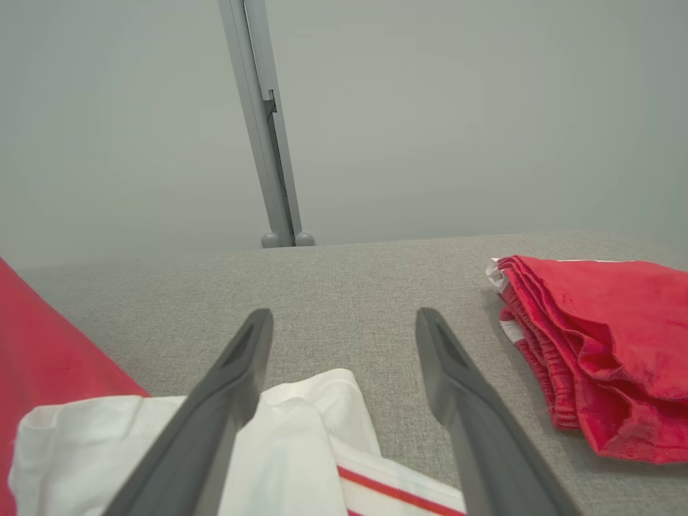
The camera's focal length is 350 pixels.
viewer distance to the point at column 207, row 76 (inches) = 24.1
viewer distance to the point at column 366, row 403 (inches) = 7.9
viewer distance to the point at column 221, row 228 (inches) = 29.6
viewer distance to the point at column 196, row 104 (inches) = 24.9
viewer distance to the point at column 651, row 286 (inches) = 8.9
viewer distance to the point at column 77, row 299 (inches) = 13.4
